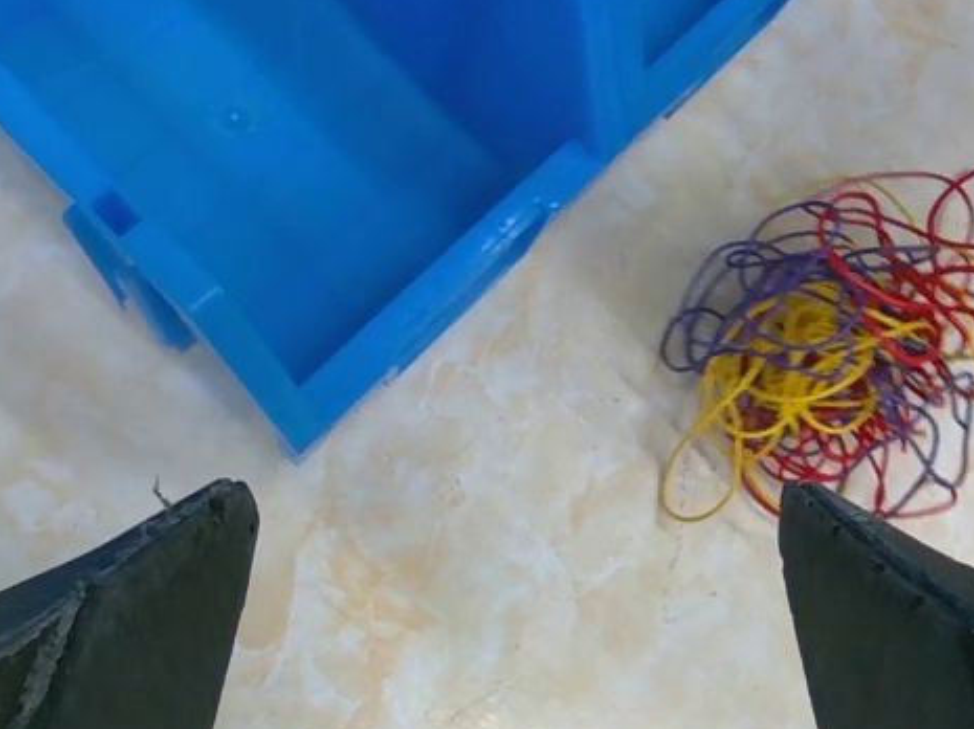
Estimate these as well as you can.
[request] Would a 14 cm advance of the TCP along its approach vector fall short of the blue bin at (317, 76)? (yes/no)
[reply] Yes.
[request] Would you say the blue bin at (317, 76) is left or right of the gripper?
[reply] Left.
